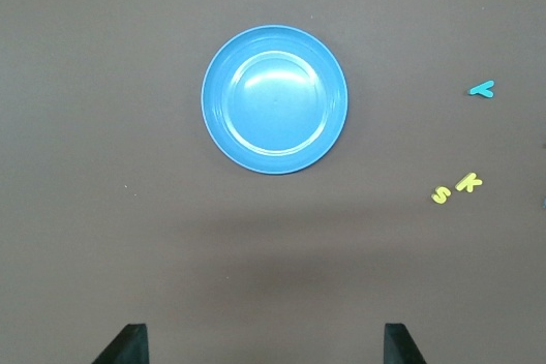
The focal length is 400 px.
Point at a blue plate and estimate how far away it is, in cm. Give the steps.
Pixel: (274, 88)
Opposite edges: (274, 25), (274, 173)
Size in pixels = 173 - 25 = 148 px
Physical size ≈ 19.9 cm
Distance = focal length * physical size / size in pixels = 400 * 19.9 / 148 = 53.8 cm
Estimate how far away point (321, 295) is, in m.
0.605
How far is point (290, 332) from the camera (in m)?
0.616
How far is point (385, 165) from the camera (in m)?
0.574
